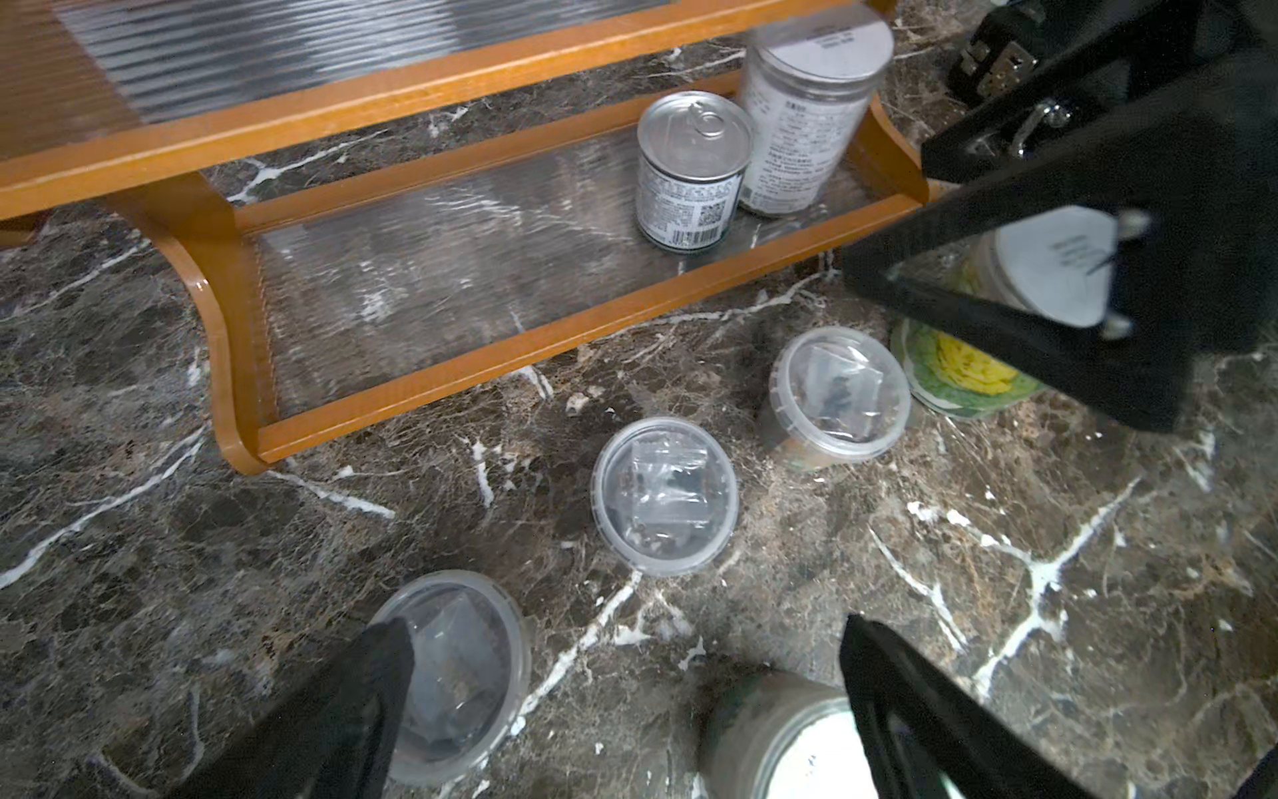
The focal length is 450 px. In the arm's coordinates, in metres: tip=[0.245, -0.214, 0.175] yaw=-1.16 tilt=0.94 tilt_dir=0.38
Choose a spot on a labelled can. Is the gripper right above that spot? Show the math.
Labelled can: at (694, 131)
Going straight down, the gripper lands at: (616, 633)
Offset right in the picture ≈ 0.046 m
Offset up in the picture ≈ 0.266 m
Picture right, in the arm's axes = (cos(yaw), sin(yaw)) = (cos(-1.16), sin(-1.16)) = (0.399, -0.917)
Picture up, in the arm's axes = (-sin(yaw), cos(yaw)) = (0.917, 0.399)
Move = offset right · picture right + offset up · picture up = 0.046 · (0.399, -0.917) + 0.266 · (0.917, 0.399) = (0.262, 0.064) m
Target = tip + move = (0.245, -0.214) + (0.262, 0.064) = (0.507, -0.150) m
Length of the move = √(0.262² + 0.064²) = 0.270 m
Lined up (within 0.02 m)? 0.270 ≥ 0.02, so no
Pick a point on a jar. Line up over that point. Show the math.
Jar: at (1040, 267)
Going straight down, the gripper lands at: (616, 633)
Offset right in the picture ≈ 0.205 m
Offset up in the picture ≈ 0.148 m
Picture right, in the arm's axes = (cos(yaw), sin(yaw)) = (cos(-1.16), sin(-1.16)) = (0.399, -0.917)
Picture up, in the arm's axes = (-sin(yaw), cos(yaw)) = (0.917, 0.399)
Move = offset right · picture right + offset up · picture up = 0.205 · (0.399, -0.917) + 0.148 · (0.917, 0.399) = (0.218, -0.129) m
Target = tip + move = (0.245, -0.214) + (0.218, -0.129) = (0.463, -0.343) m
Length of the move = √(0.218² + (-0.129)²) = 0.253 m
Already lined up (within 0.02 m)? 0.253 ≥ 0.02, so no
